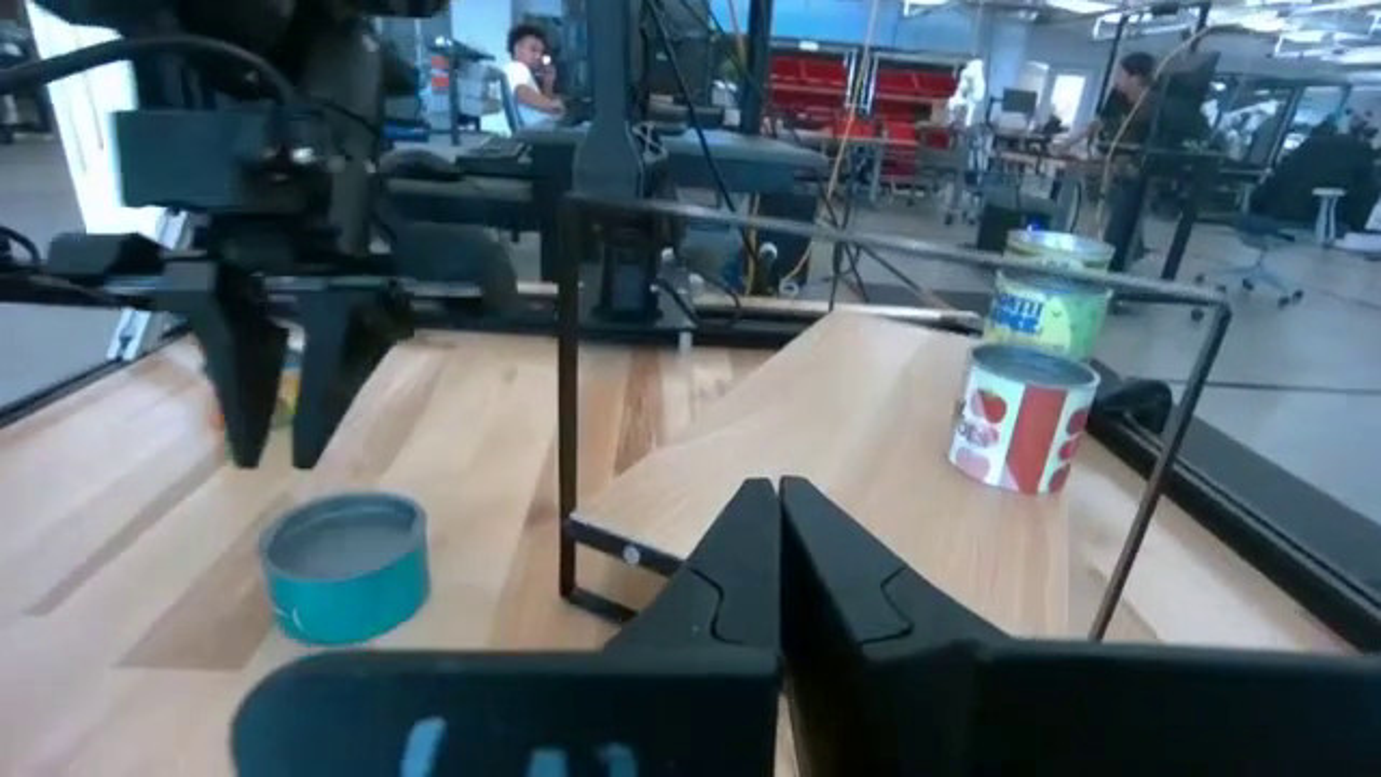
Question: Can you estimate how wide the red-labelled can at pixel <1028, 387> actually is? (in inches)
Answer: ~2.3 inches.

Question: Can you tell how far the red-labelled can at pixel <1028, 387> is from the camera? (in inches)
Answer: ~13.1 inches.

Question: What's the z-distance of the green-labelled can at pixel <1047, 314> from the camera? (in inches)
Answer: ~15.5 inches.

